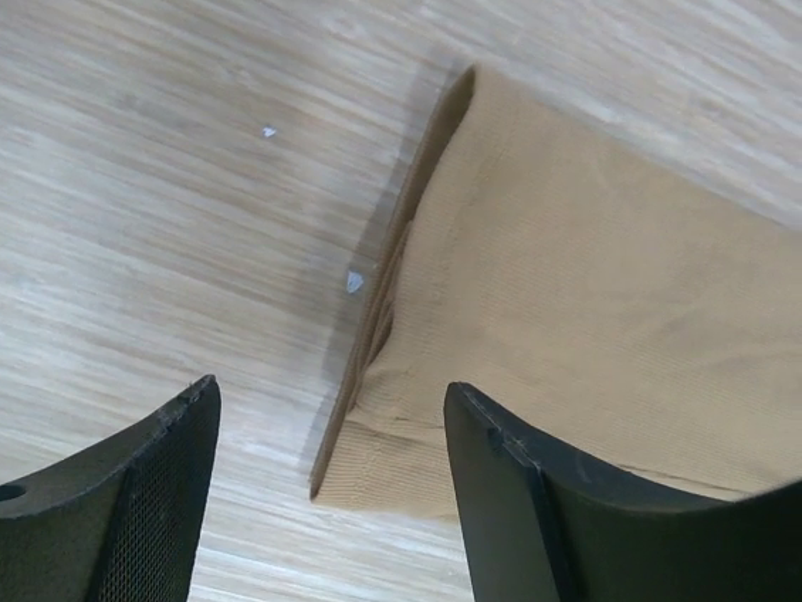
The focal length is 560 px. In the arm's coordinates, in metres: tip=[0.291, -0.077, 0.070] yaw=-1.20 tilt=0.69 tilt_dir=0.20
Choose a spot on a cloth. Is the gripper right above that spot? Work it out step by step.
Cloth: at (561, 274)
Spot straight below the gripper: (315, 344)
Error right in the image ~ 0.095 m
Error up in the image ~ 0.024 m
Image right, in the arm's axes = (cos(yaw), sin(yaw)) = (cos(-1.20), sin(-1.20)) = (0.362, -0.932)
Image up, in the arm's axes = (-sin(yaw), cos(yaw)) = (0.932, 0.362)
Move = error right * image right + error up * image up = 0.095 * (0.362, -0.932) + 0.024 * (0.932, 0.362) = (0.057, -0.080) m
New position = tip + move = (0.291, -0.077) + (0.057, -0.080) = (0.348, -0.157) m
Length of the move = sqrt(0.057**2 + (-0.080)**2) = 0.098 m
Lined up (within 0.02 m)? 0.098 >= 0.02, so no
